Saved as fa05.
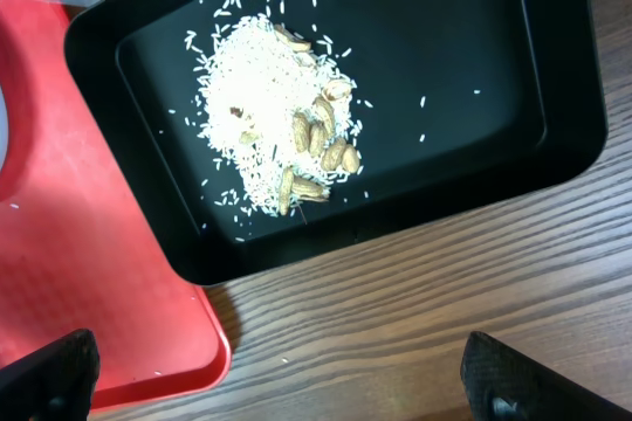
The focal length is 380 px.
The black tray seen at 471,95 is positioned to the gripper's right.
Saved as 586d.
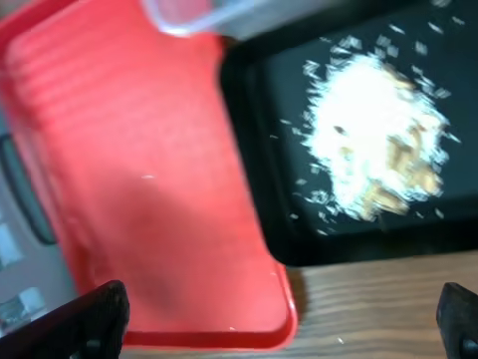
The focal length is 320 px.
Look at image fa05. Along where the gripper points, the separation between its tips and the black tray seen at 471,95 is 17.4 cm.
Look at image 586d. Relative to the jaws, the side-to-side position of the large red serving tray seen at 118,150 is 18.4 cm left.
